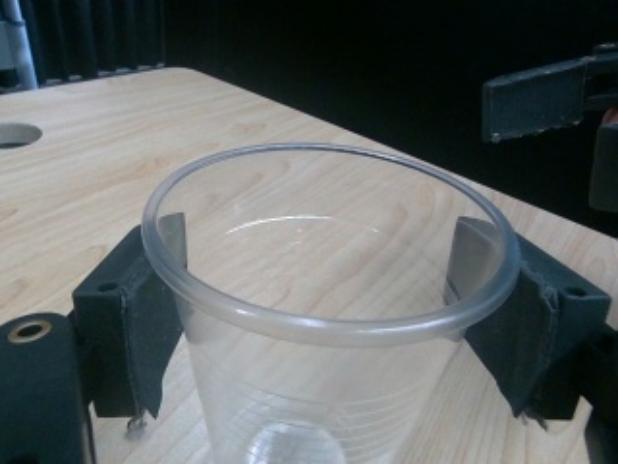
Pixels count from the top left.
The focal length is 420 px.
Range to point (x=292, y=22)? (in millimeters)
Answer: around 1173 mm
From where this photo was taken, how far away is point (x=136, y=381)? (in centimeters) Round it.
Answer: around 7 cm
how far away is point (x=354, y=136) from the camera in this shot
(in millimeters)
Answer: around 408 mm
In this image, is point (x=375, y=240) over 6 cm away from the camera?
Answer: yes
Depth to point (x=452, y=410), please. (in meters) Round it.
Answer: around 0.18 m
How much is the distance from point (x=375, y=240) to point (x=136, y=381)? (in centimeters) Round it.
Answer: around 6 cm
